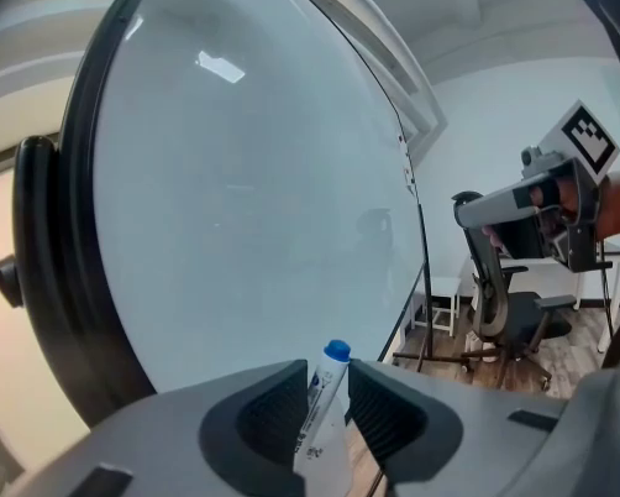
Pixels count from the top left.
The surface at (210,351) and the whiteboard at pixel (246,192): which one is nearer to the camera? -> The surface at (210,351)
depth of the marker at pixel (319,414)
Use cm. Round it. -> 9 centimetres
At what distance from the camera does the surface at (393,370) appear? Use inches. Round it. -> 3 inches
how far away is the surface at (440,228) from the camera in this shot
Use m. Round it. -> 1.78 metres
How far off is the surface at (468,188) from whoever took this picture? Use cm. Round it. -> 149 centimetres
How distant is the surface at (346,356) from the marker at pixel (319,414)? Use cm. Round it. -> 5 centimetres
